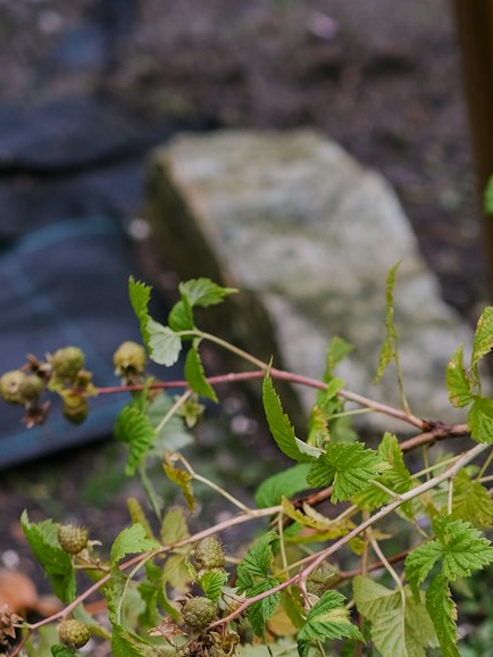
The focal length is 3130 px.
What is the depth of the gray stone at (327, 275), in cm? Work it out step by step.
Edges: (148, 219), (470, 327)
Actual size: about 23.1 cm
Size in pixels = sqrt((470 - 148)^2 + (327 - 219)^2) = 340 px
Distance from the camera = focal length * actual size / size in pixels = 3130 * 23.1 / 340 = 212.7 cm
